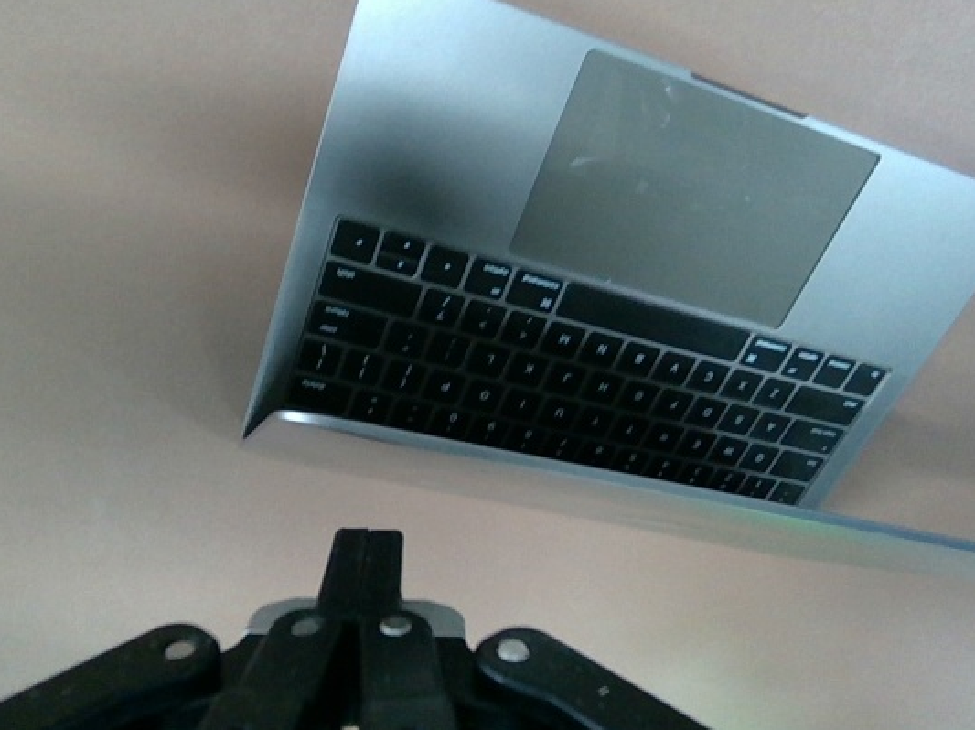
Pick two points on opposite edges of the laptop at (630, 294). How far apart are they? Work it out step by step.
Actual size ~ 19.0 cm
Edges: (581, 475), (691, 72)
Apparent size = sqrt((691 - 581)**2 + (475 - 72)**2) = 418 px
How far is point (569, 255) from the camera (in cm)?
29.2
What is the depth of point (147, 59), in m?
0.250
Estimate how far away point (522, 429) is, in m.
0.329
